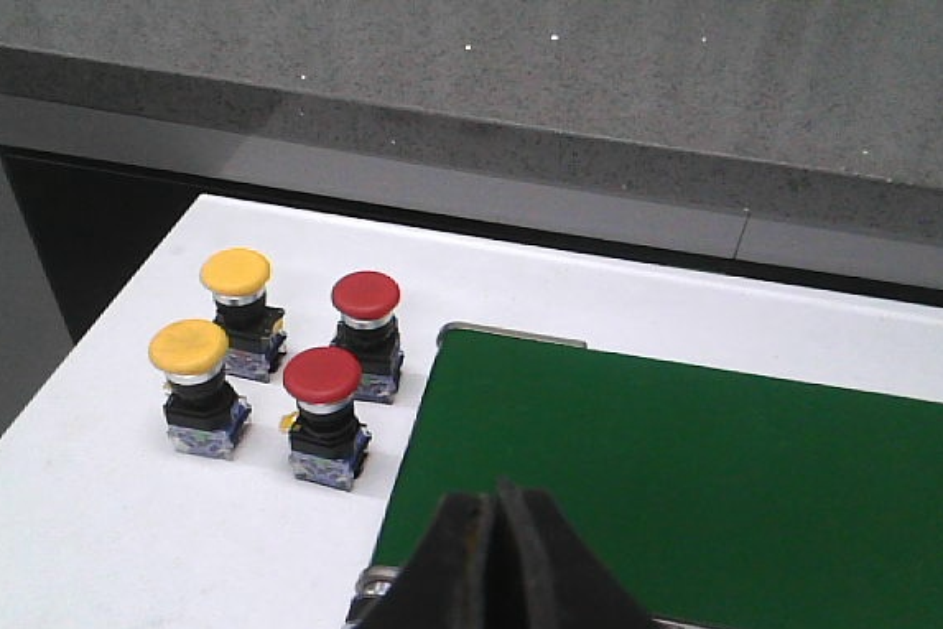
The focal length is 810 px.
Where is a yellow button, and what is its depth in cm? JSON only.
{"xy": [190, 346], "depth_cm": 40.7}
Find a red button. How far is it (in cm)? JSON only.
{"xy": [366, 295], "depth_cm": 44.5}
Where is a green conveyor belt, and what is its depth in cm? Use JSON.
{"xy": [790, 511], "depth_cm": 36.5}
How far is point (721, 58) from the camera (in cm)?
65.3
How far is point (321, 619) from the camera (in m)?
0.389
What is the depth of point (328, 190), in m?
0.627
